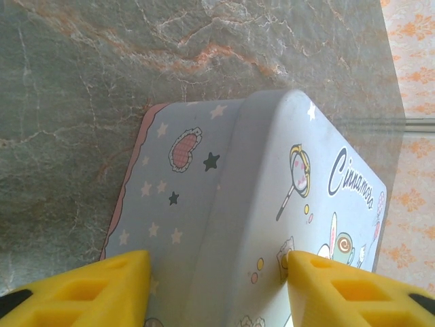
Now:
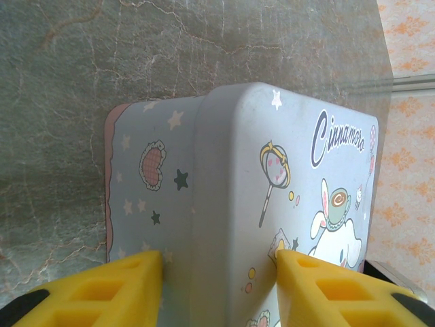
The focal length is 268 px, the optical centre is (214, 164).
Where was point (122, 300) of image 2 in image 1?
on the gripper
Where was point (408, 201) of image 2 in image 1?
[415, 244]
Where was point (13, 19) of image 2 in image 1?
[77, 161]
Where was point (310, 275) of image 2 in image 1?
on the gripper
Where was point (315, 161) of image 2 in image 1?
moved
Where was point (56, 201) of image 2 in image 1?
hidden
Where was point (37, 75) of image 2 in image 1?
[90, 202]
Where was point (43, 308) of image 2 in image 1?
on the gripper
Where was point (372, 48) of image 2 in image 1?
[385, 98]
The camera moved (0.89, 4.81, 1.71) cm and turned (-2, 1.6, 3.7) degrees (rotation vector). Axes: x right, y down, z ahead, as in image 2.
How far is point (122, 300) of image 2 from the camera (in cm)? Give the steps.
Match in image 1: it moves with the camera, so can't triangulate
Depth ≈ 6.1 cm
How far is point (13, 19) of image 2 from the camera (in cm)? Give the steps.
Match in image 1: (77, 161)
Lens distortion: small
With the camera's turn undone = (77, 161) rotated by (2, -1.6, -3.7) degrees = (67, 161)
Parallax in y = 161 − 19 = 142 px
Pixels from centre = 161 − 164 = -3 px
Depth = (focal length × move down − pixels from centre × move ahead) ÷ parallax = (268 × 4.81 − (-3) × 1.71) ÷ 142 = (1289.08 − (-5.13)) ÷ 142 = 1294.21 ÷ 142 = 9.1 cm
